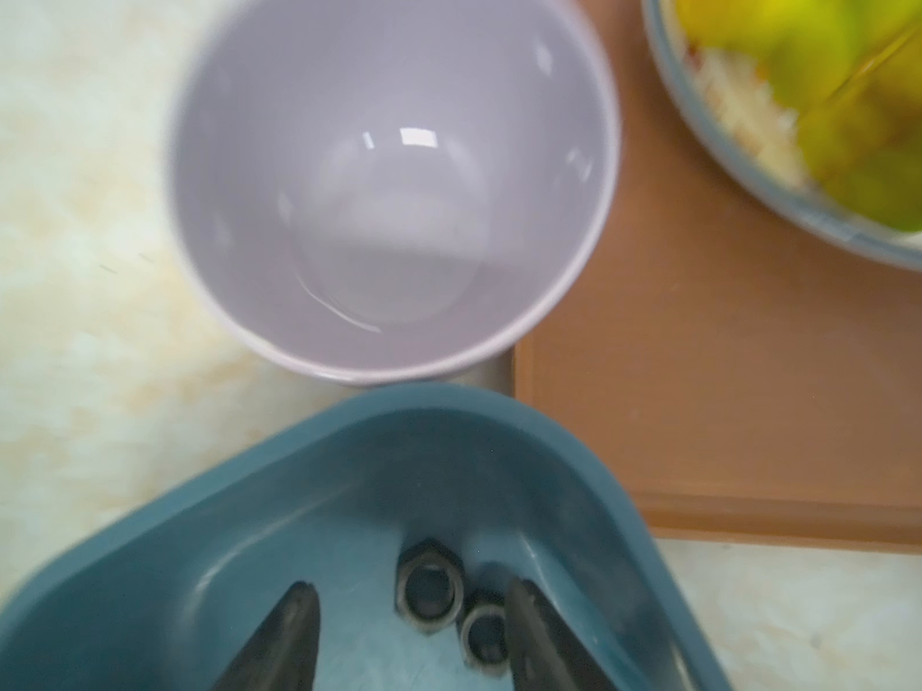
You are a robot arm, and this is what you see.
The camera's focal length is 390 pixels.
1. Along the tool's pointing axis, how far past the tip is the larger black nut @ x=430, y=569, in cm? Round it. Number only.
3
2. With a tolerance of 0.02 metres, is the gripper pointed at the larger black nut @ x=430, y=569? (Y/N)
N
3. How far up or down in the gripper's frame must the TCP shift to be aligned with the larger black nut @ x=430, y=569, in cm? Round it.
down: 3
